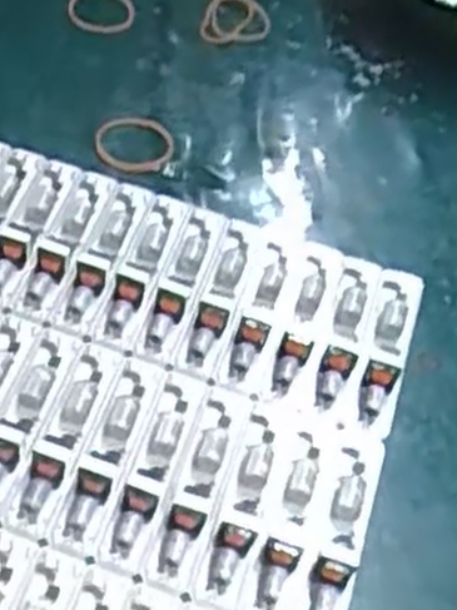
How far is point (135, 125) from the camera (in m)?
0.396
